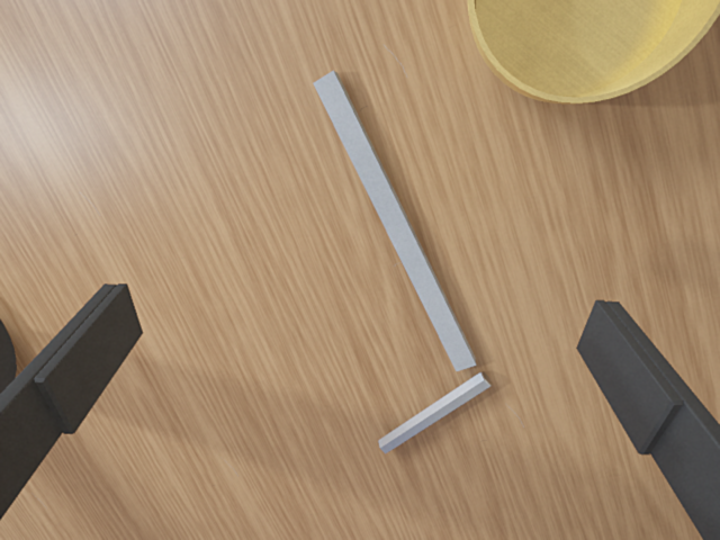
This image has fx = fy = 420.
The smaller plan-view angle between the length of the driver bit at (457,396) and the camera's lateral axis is 45°.
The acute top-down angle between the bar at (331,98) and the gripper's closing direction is 61°.
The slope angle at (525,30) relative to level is 0°.
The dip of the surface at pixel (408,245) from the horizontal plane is 1°.
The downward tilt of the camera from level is 68°.
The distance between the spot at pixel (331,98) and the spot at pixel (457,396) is 6 inches.
